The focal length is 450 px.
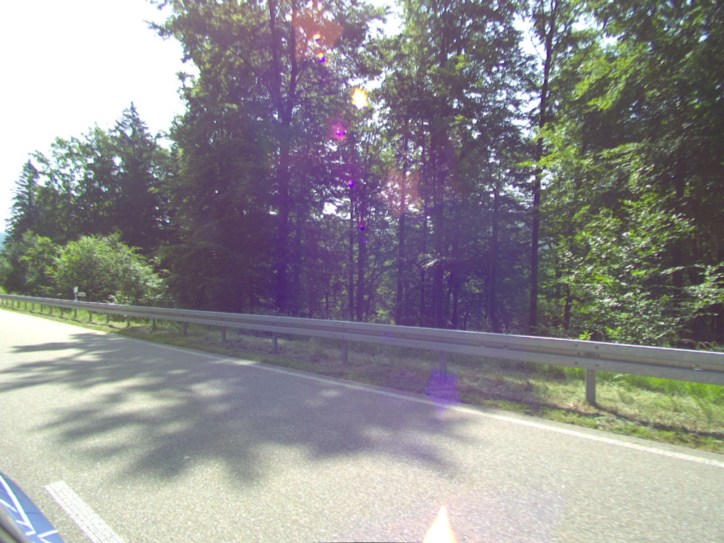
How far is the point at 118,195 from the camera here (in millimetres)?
60587

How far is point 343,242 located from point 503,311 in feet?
67.3

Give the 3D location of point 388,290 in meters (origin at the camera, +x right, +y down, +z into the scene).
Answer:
(3.65, 2.44, 60.37)

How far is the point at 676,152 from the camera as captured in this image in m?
12.5

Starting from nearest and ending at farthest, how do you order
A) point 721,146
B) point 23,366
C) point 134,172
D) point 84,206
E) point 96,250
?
point 23,366 → point 721,146 → point 96,250 → point 134,172 → point 84,206

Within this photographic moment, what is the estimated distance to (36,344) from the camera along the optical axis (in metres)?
11.3

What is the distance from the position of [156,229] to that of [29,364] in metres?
62.1

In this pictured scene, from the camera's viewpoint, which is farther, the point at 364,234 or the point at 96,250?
the point at 364,234

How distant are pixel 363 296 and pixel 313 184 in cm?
1511

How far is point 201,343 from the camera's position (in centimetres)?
1063

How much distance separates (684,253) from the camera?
12.2 m

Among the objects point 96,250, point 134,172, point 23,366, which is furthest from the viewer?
point 134,172

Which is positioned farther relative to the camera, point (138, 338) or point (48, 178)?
point (48, 178)

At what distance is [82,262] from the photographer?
1461 inches

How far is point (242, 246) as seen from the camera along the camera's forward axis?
94.9ft

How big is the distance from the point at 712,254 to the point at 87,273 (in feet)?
125

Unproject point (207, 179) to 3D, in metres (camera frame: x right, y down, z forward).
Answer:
(-9.87, -5.70, 29.06)

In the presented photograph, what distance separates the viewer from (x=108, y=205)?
60.2 m

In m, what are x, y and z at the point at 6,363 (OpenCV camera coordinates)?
(-6.62, 1.66, 8.51)

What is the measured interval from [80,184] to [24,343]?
65.5 m

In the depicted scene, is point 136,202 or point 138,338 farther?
point 136,202

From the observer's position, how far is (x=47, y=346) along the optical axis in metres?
11.0

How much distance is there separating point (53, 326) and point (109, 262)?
1995 centimetres
